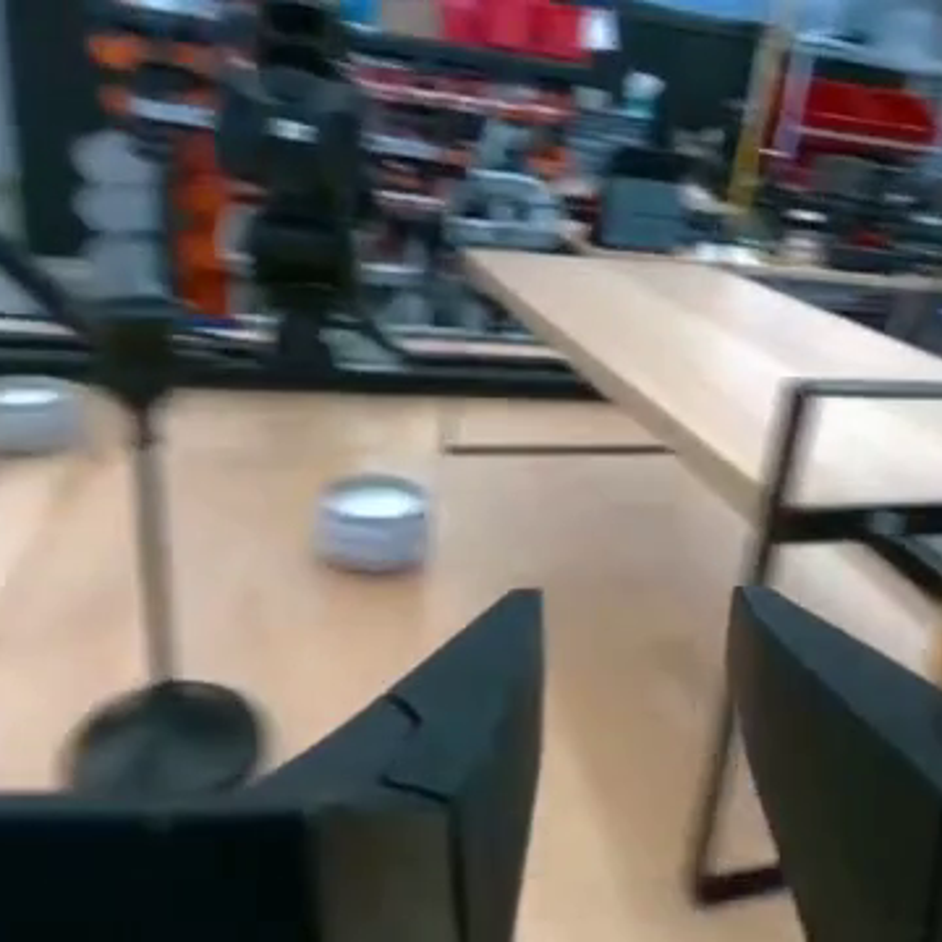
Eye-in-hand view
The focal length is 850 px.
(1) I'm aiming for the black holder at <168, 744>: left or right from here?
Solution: Left!
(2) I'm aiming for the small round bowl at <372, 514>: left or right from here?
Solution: Left!
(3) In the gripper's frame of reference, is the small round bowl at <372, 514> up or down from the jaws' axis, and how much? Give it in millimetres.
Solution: Down: 117 millimetres.
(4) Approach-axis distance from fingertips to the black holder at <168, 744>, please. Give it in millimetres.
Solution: About 155 millimetres.
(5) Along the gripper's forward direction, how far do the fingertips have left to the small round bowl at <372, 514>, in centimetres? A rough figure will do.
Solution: Approx. 31 centimetres.
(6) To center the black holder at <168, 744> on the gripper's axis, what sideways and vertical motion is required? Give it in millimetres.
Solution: Left: 151 millimetres; down: 143 millimetres.
